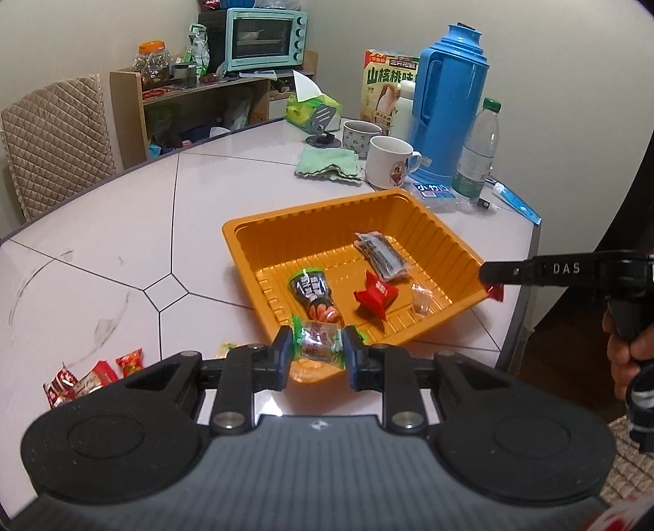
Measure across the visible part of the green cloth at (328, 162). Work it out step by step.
True size ≈ 11.7 cm
Edges: (300, 160), (358, 165)
Apparent size = √((358 − 300)² + (165 − 160)²) = 58 px
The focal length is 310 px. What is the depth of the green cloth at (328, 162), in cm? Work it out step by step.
Depth = focal length × true size / apparent size = 310 × 11.7 / 58 = 62.5 cm
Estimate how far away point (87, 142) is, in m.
0.825
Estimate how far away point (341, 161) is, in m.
0.582
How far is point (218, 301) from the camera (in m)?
0.343
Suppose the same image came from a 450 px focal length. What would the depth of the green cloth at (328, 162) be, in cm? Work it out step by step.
Depth = focal length × true size / apparent size = 450 × 11.7 / 58 = 90.8 cm
